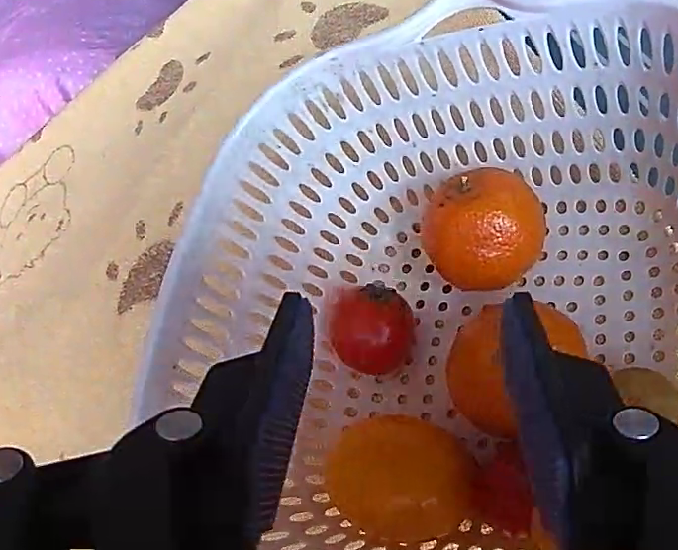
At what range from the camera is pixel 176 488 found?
75mm

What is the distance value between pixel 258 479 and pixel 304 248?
0.442 feet

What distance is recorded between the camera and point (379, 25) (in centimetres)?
30.3

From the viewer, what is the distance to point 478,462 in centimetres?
16.1

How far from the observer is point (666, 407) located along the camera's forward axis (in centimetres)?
13.7

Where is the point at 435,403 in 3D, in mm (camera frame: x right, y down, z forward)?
(30, 41, 190)

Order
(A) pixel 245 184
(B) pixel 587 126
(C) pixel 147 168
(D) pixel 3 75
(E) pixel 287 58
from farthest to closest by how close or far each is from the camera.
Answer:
(D) pixel 3 75 → (C) pixel 147 168 → (E) pixel 287 58 → (A) pixel 245 184 → (B) pixel 587 126

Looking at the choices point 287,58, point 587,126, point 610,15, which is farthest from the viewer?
point 287,58

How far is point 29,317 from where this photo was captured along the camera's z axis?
1.155 feet

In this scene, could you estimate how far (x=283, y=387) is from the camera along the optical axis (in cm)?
10.1

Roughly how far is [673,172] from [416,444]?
111 millimetres

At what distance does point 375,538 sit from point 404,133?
13.2cm

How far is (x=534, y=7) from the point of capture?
6.05 inches

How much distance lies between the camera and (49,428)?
29.6 cm

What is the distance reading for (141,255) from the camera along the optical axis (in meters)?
0.307

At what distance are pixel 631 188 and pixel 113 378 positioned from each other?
24.2cm

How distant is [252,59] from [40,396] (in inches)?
9.07

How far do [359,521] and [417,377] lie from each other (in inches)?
2.20

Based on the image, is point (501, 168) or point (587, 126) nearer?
point (587, 126)

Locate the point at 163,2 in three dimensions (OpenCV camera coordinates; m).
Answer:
(-0.393, -0.571, 1.188)

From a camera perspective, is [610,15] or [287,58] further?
[287,58]

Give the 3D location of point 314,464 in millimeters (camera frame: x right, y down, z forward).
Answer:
(-9, 62, 193)

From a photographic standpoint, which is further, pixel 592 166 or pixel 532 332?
pixel 592 166
